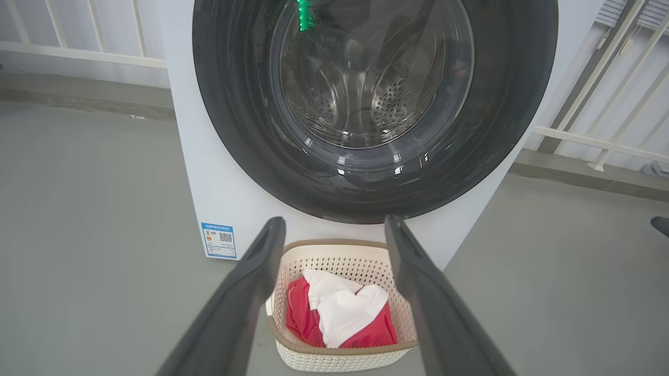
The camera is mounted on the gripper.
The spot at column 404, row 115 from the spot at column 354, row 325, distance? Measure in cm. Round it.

approx 39 centimeters

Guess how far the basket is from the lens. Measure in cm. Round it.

44 centimeters, roughly.

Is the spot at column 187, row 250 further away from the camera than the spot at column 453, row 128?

Yes.

